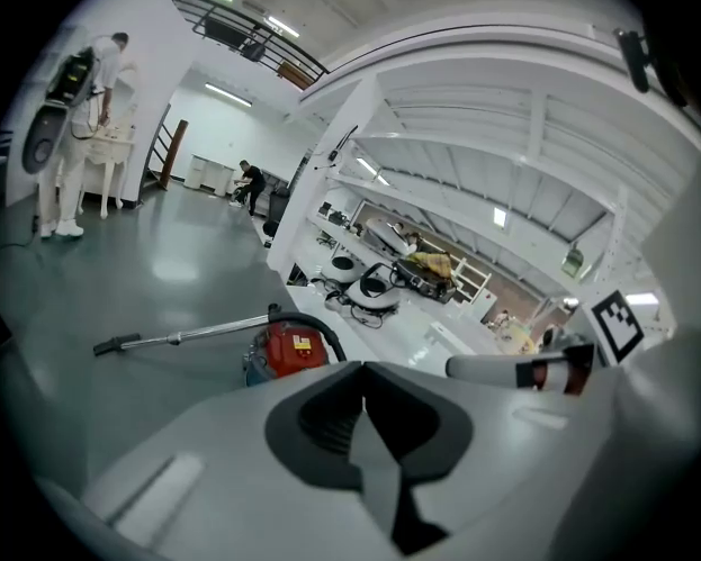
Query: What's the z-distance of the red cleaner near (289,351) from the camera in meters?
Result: 0.54 m
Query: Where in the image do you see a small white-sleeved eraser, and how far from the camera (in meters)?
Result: There isn't a small white-sleeved eraser in this view.
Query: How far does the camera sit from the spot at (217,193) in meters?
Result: 3.28 m
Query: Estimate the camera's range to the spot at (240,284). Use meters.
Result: 1.31 m
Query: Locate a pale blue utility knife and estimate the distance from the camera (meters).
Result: This photo doesn't show any pale blue utility knife.
